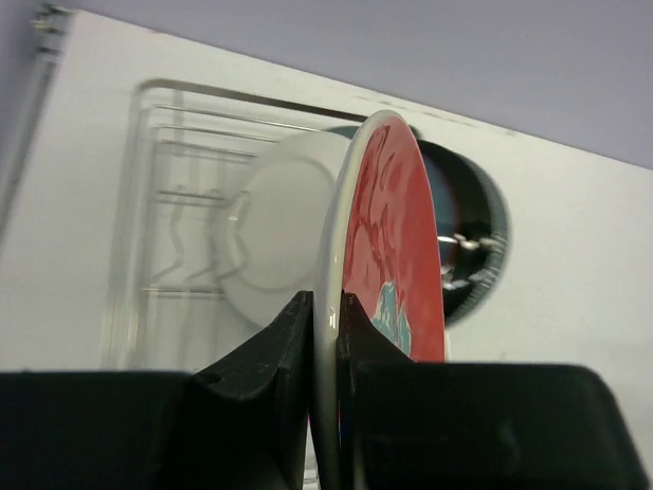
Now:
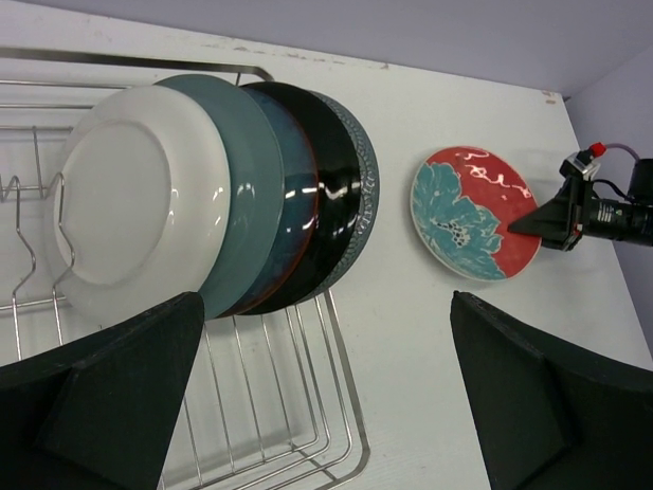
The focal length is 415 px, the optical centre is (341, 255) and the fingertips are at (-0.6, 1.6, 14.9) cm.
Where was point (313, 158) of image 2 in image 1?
[457, 212]
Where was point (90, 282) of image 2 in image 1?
[252, 284]
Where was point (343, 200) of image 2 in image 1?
[474, 254]
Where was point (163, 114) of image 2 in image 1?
[337, 157]
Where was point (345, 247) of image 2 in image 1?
[466, 297]
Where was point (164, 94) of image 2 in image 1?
[339, 141]
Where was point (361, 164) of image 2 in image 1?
[493, 224]
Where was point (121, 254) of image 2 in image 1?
[284, 266]
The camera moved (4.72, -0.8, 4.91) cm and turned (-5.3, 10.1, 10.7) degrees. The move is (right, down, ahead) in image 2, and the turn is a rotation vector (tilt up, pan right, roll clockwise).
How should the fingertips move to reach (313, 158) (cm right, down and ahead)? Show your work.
In image 1: (457, 212)
Lens distortion: small
With the camera's turn undone = (457, 212) rotated by (5.3, -10.1, -10.7) degrees = (369, 161)
Shift in x = 369 − 313 = 56 px
Pixels from centre = 369 − 341 = 28 px
Depth = (focal length × move right − pixels from centre × move ahead) ÷ shift = (415 × 4.72 − 28 × 4.91) ÷ 56 = (1958.8 − 137.48) ÷ 56 = 1821.32 ÷ 56 = 32.5 cm
Right of the camera = (x − centre x) × depth ÷ focal length = (313 − 341) × 32.5 ÷ 415 = -2.2 cm
Down from the camera = (y − centre y) × depth ÷ focal length = (158 − 255) × 32.5 ÷ 415 = -7.6 cm
From the fingertips = (right, down, depth) − fingertips = (-2.2, -7.6, 32.5) − (-0.6, 1.6, 14.9) = (-1.6, -9.2, 17.6) cm
Would closing now pinch that exact spot? no
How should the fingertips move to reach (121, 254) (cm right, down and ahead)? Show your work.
In image 1: (284, 266)
Lens distortion: small
With the camera's turn undone = (284, 266) rotated by (5.3, -10.1, -10.7) degrees = (207, 245)
Shift in x = 207 − 121 = 86 px
Pixels from centre = 207 − 341 = -134 px
Depth = (focal length × move right − pixels from centre × move ahead) ÷ shift = (415 × 4.72 − (-134) × 4.91) ÷ 86 = (1958.8 − (-657.94)) ÷ 86 = 2616.74 ÷ 86 = 30.4 cm
Right of the camera ≈ -16.3 cm
Down from the camera ≈ -0.1 cm
From the fingertips = (right, down, depth) − fingertips = (-16.3, -0.1, 30.4) − (-0.6, 1.6, 14.9) = (-15.7, -1.7, 15.5) cm
Would closing now pinch that exact spot? no
